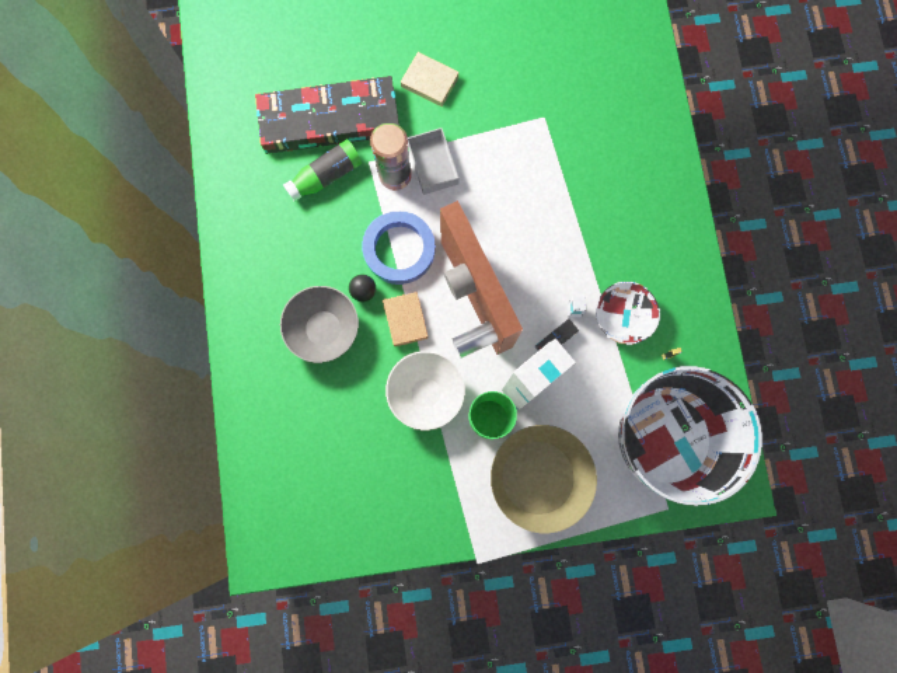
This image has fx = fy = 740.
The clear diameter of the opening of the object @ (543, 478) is 5.8 inches.
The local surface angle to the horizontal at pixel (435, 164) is 0 deg.
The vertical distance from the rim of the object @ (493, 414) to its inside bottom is 3.7 inches.
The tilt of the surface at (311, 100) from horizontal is 0 deg.
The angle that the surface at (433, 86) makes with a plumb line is 90 deg.
